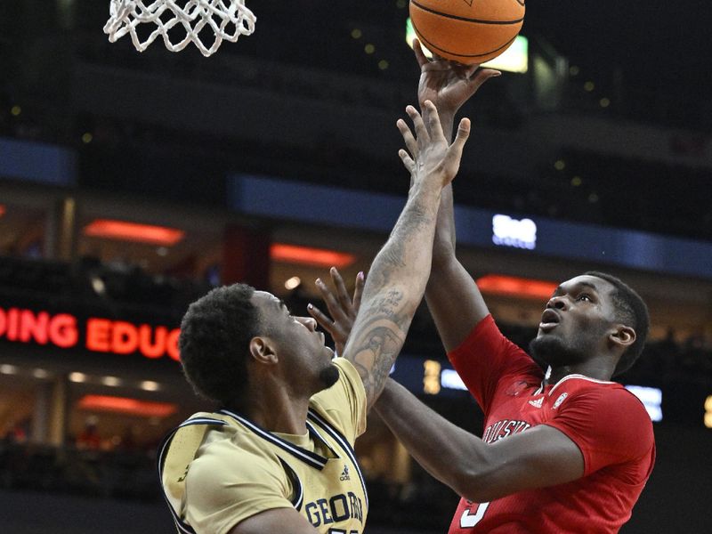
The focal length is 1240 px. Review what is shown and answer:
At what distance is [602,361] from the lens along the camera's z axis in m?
3.94

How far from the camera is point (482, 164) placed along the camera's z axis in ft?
64.0

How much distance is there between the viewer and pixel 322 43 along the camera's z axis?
2077cm

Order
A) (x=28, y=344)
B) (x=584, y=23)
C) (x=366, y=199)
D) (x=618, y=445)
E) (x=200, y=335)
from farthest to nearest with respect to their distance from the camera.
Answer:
(x=584, y=23) > (x=366, y=199) > (x=28, y=344) > (x=618, y=445) > (x=200, y=335)

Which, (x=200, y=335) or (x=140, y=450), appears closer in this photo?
(x=200, y=335)

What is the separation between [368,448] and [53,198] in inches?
270

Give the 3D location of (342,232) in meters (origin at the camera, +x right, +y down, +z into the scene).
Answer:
(-0.22, -0.54, 19.72)

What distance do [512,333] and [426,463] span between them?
45.3ft

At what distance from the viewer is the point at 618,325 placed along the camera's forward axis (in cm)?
397

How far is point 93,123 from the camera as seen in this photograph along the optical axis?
17.0 meters

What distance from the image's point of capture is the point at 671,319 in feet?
76.4

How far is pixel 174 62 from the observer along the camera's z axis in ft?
61.1

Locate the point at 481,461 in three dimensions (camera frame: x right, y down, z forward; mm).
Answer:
(347, 536, 3422)

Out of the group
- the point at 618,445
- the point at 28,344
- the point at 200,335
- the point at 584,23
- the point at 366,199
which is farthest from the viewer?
the point at 584,23

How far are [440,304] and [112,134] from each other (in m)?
13.4

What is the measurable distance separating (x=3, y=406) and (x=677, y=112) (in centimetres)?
1246

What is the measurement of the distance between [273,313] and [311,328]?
0.53 feet

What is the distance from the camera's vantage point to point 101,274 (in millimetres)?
15891

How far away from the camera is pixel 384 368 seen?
3352 millimetres

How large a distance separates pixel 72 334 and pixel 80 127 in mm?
3087

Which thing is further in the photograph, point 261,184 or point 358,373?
point 261,184

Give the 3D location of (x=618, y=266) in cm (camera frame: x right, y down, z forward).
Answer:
(413, -1, 1956)

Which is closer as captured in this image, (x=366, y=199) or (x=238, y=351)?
(x=238, y=351)
